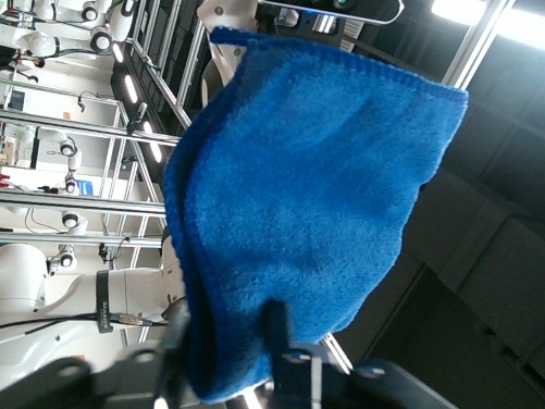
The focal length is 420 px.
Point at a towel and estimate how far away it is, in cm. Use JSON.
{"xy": [310, 209], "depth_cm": 15.2}
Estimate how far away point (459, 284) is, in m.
2.427
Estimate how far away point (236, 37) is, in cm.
14.1
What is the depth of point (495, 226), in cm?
222.9
